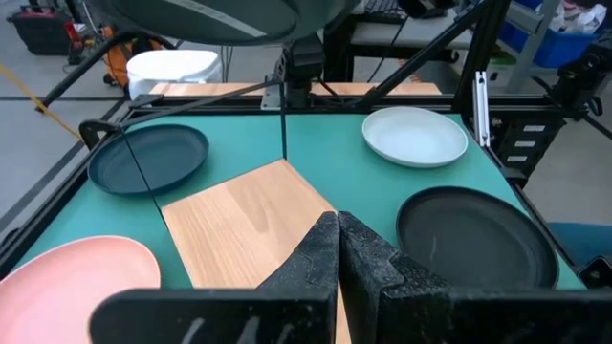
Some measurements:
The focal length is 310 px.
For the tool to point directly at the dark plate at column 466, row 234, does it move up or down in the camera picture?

Down

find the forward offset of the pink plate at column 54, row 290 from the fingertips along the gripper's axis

7.8 inches

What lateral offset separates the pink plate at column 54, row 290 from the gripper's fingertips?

Left by 12.3 inches

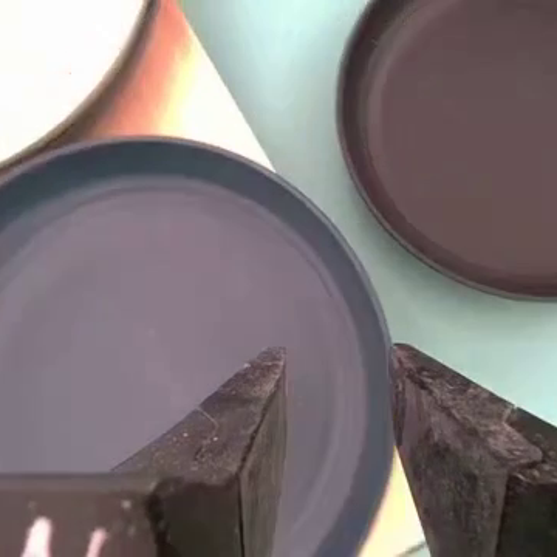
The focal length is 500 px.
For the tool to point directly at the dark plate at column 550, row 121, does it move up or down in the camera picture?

Up

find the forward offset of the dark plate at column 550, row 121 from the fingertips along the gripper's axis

6.7 inches

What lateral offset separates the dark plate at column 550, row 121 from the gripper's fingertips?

Right by 4.6 inches

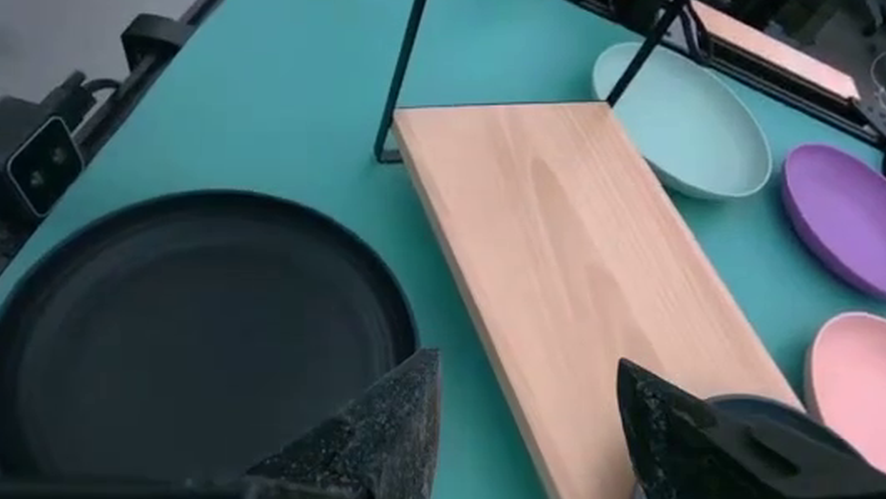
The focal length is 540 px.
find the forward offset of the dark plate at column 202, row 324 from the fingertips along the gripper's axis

6.4 inches

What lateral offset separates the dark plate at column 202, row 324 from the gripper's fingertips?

Left by 6.0 inches

